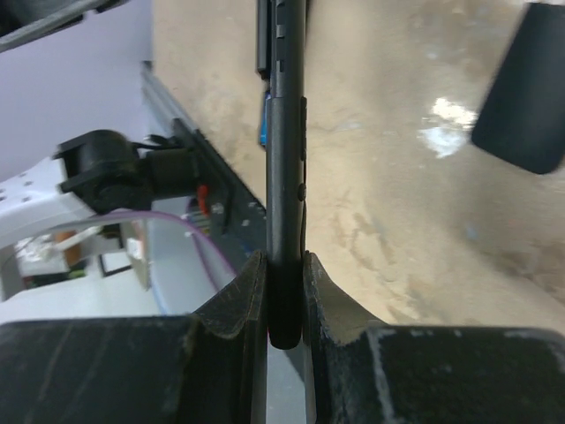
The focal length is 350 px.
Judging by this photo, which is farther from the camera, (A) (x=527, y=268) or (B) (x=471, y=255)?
(B) (x=471, y=255)

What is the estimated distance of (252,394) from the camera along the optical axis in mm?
69

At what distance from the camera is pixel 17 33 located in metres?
0.159

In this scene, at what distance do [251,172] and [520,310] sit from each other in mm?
260

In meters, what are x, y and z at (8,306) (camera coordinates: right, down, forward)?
(-1.802, 0.574, 2.199)

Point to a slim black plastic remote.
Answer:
[287, 132]

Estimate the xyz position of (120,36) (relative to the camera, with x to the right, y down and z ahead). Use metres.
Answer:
(-0.276, -0.295, 0.560)

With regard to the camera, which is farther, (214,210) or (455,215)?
(214,210)

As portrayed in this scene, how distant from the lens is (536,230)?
14.5cm

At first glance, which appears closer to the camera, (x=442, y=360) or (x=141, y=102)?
(x=442, y=360)

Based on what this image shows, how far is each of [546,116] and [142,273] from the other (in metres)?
1.085

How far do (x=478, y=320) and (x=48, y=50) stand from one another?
65.5cm

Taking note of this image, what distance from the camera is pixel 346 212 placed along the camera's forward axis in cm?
24.4

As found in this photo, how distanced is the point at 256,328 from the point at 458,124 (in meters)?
0.143

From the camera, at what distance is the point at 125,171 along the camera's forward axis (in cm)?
36.9

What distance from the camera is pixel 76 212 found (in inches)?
14.73

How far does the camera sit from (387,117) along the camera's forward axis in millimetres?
199

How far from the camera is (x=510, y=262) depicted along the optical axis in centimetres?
15.6
